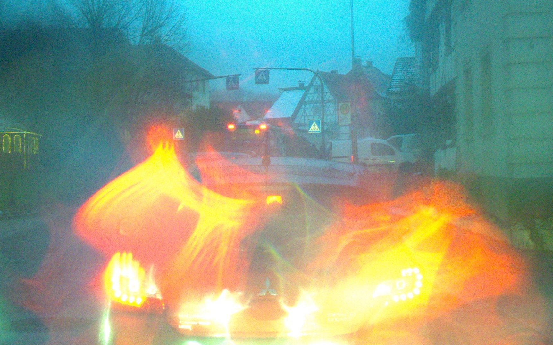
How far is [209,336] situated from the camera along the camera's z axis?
488 cm

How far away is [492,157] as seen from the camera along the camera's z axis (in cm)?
1967

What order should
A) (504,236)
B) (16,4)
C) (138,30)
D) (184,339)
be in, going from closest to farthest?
1. (184,339)
2. (504,236)
3. (16,4)
4. (138,30)

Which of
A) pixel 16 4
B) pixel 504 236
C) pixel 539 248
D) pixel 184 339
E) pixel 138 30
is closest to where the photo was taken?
pixel 184 339

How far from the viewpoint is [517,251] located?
15.0 metres

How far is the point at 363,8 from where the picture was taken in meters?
33.7

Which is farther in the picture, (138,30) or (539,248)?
(138,30)

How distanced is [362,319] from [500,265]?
879cm

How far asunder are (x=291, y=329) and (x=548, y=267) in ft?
32.6

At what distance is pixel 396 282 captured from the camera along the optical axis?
4.99m

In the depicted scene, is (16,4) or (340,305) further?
(16,4)

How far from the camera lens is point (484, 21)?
66.8 feet

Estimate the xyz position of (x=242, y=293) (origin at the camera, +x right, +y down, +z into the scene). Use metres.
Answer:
(-0.15, 0.54, 4.91)

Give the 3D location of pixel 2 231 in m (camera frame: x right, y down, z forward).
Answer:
(-5.07, 1.09, 20.34)

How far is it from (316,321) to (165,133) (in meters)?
67.9

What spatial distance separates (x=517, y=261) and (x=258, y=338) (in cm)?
961

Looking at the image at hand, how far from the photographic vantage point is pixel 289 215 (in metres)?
5.07

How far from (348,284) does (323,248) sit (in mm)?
198

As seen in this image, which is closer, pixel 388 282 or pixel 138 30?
pixel 388 282

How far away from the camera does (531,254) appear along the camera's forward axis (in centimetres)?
1466

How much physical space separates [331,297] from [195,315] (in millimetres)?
613

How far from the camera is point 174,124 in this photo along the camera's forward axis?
7234cm

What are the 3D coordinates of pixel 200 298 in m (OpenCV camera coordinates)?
(-0.34, 0.56, 4.93)
